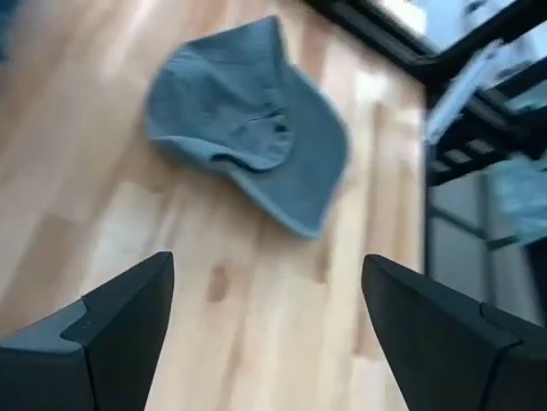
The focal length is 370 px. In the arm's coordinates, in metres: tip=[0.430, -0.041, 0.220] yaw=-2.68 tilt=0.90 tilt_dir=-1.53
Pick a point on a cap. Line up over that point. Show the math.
Cap: pixel (251, 120)
Going straight down, the gripper lands at: (129, 341)
Offset right in the image ~ 0.093 m
Offset up in the image ~ 0.223 m
Image right, in the arm's axes = (cos(yaw), sin(yaw)) = (cos(-2.68), sin(-2.68)) = (-0.895, -0.445)
Image up, in the arm's axes = (-sin(yaw), cos(yaw)) = (0.445, -0.895)
Move = offset right * image right + offset up * image up = 0.093 * (-0.895, -0.445) + 0.223 * (0.445, -0.895) = (0.016, -0.241) m
Goal = tip + move = (0.430, -0.041) + (0.016, -0.241) = (0.446, -0.282) m
Length of the move = sqrt(0.016**2 + (-0.241)**2) = 0.242 m
Lined up already (within 0.02 m)? 0.242 >= 0.02, so no
